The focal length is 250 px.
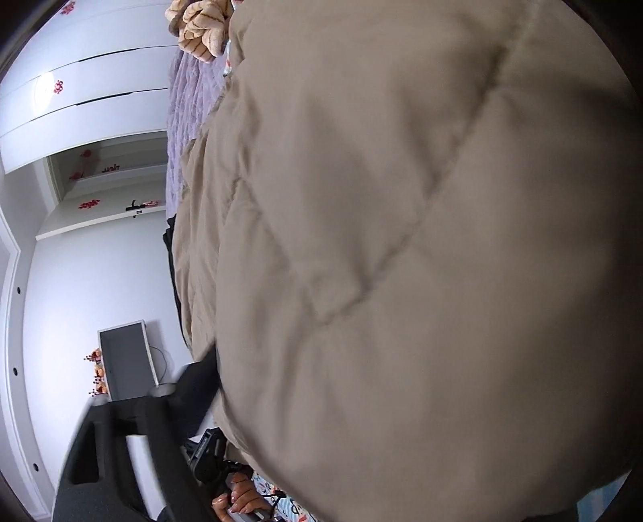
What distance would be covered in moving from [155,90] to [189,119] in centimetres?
157.0

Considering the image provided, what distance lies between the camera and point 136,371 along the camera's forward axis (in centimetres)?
132.9

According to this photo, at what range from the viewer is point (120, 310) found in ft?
4.90

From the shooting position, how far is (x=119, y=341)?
4.490 feet

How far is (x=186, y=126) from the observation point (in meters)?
0.48

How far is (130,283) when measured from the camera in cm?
162.6

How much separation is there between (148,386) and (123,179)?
2.51 metres

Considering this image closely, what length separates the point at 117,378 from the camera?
122.9cm

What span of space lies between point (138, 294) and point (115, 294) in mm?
220

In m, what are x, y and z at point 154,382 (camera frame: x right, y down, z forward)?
(-1.137, 0.763, 1.357)

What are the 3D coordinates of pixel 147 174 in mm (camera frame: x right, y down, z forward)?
(-2151, -1277, 2461)

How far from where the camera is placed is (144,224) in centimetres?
188.9

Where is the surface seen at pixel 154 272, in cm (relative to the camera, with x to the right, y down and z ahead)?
(-134.9, -1.1, 177.4)

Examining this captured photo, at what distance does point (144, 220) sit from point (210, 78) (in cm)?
216.1

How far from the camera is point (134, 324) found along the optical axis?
1486 mm

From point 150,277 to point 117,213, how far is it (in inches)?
29.46

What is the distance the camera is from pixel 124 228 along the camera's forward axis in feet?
5.77
